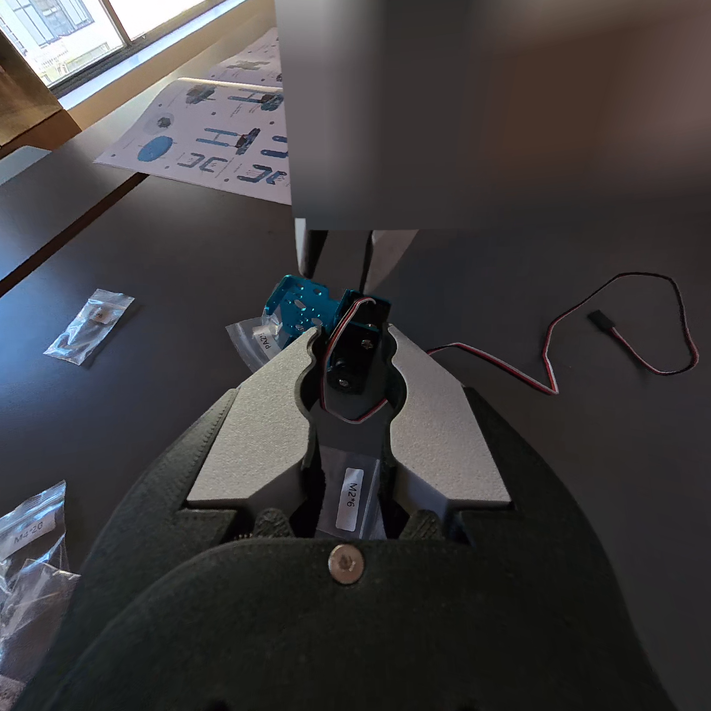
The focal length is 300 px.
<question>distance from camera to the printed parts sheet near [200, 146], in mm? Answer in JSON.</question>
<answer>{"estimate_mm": 346}</answer>
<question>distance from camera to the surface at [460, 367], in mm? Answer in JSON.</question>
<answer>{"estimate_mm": 190}</answer>
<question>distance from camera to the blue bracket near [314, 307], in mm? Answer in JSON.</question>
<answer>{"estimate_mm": 167}</answer>
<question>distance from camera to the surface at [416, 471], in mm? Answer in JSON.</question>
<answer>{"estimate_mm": 69}</answer>
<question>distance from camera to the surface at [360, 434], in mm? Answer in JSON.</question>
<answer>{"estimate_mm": 175}</answer>
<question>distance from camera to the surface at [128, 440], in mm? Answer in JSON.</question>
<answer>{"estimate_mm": 186}</answer>
